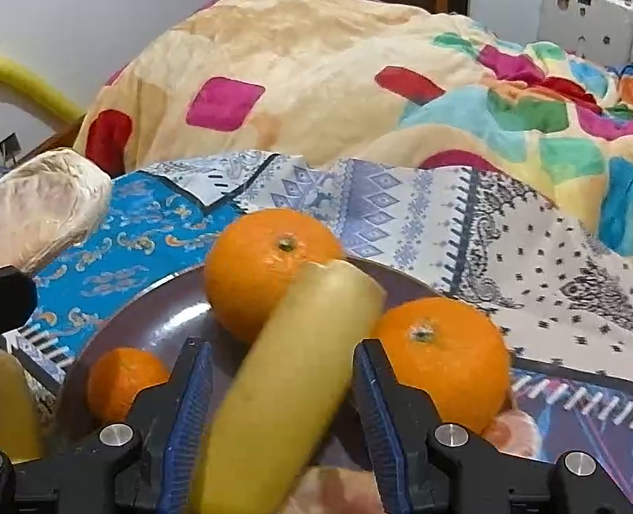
**Question:** which one is more distant the spot at (149, 201) or the patterned bedspread @ (614, 415)
**Answer:** spot at (149, 201)

**Question:** which one is more distant the spot at (88, 115) or the spot at (128, 487)
**Answer:** spot at (88, 115)

**Question:** which one is more distant the spot at (262, 190) or the spot at (455, 363)
**Answer:** spot at (262, 190)

**Question:** which one is more distant the spot at (50, 164) or the spot at (362, 167)
**Answer:** spot at (362, 167)

